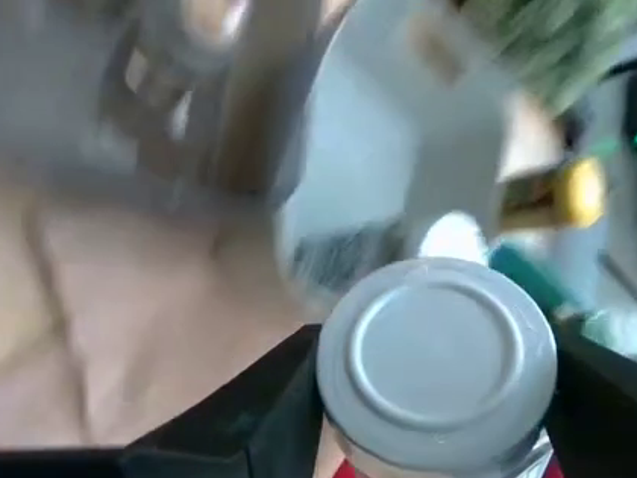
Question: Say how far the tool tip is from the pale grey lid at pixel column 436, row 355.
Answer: About 19 millimetres

